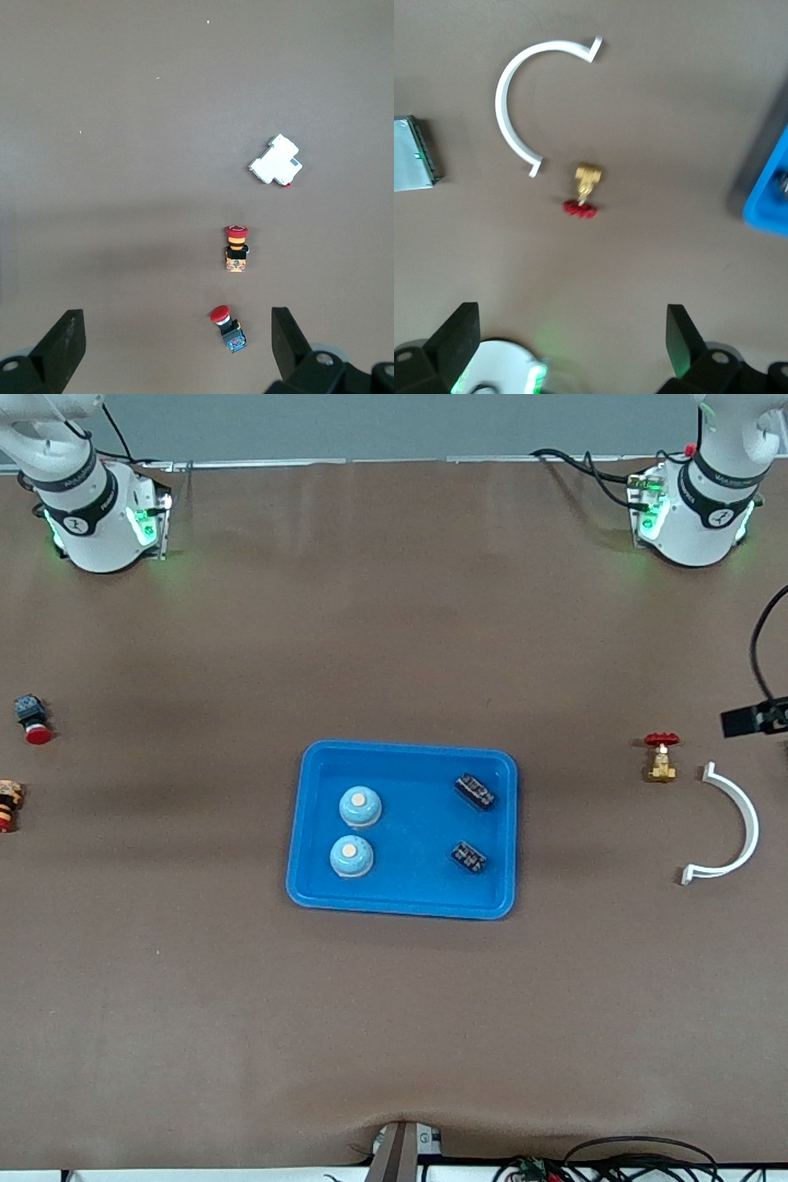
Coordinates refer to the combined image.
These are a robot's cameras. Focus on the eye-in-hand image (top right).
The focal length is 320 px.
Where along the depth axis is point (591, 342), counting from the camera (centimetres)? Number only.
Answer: 64.0
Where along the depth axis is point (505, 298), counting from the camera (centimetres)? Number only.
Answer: 59.3
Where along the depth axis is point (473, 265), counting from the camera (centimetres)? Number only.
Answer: 56.1
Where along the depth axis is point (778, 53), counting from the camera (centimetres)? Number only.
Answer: 38.9
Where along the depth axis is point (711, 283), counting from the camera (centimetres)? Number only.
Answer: 55.8
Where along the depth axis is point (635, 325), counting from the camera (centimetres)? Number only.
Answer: 61.3
